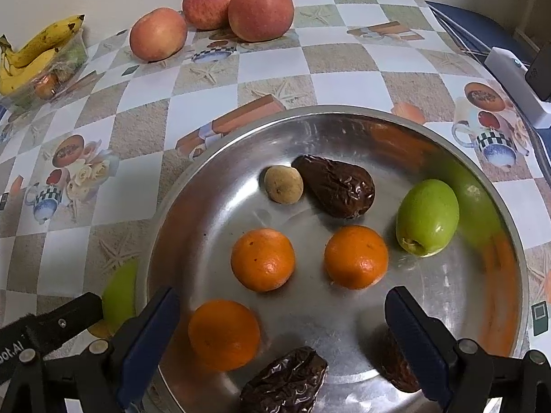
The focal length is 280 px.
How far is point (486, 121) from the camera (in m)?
0.193
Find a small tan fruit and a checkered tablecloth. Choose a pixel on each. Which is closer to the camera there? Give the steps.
Small tan fruit: pixel (283, 183), depth ≈ 17.0 cm
Checkered tablecloth: pixel (69, 138), depth ≈ 23.3 cm
Compare the depths: 17.0 < 23.3
Answer: small tan fruit
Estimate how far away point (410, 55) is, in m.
0.231
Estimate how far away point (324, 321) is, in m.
0.150
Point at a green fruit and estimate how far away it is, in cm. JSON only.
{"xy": [426, 216], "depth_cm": 13.6}
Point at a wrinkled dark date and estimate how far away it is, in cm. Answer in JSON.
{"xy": [282, 393], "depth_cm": 11.2}
